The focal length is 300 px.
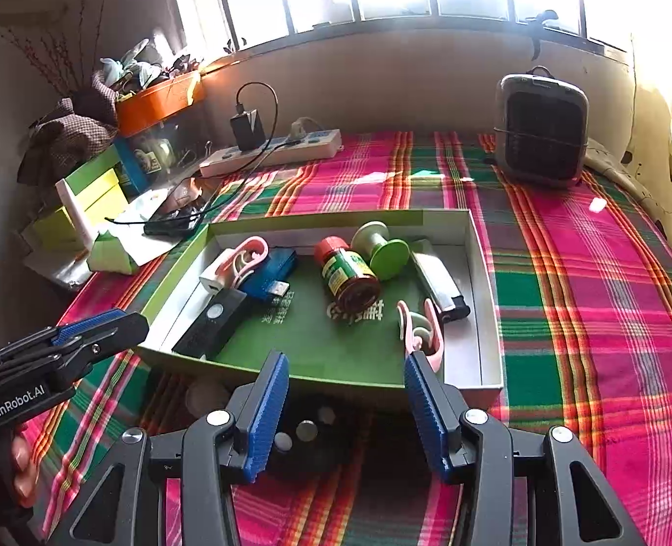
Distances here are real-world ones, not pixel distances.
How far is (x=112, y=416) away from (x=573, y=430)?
0.32 metres

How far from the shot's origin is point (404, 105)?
0.48 metres

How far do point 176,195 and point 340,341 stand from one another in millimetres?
353

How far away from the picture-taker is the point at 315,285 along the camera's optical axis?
235 mm

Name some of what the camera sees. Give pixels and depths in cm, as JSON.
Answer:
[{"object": "green spool", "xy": [379, 248], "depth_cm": 20.3}, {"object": "black remote-like stick", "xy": [213, 322], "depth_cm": 19.4}, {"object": "shallow green-lined box tray", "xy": [487, 297], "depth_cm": 15.8}, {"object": "red-capped bottle", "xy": [350, 273], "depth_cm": 19.1}, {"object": "silver lighter", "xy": [439, 280], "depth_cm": 20.1}, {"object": "small grey heater", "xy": [542, 136], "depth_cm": 25.9}]

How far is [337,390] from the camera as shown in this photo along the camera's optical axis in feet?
0.45

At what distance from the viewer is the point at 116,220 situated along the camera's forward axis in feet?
1.03

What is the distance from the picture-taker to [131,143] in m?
0.52

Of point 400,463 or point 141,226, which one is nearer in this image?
point 400,463

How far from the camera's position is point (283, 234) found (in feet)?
0.88

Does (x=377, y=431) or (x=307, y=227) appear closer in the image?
(x=377, y=431)

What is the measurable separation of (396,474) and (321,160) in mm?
423

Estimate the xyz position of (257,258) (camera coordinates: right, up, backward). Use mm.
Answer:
(-64, 12, -239)

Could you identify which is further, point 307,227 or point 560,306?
point 307,227

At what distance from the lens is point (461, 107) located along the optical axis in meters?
0.45

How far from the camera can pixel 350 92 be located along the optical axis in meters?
0.50

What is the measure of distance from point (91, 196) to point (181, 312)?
1.395 feet

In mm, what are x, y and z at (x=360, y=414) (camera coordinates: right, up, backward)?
(13, -79, -154)
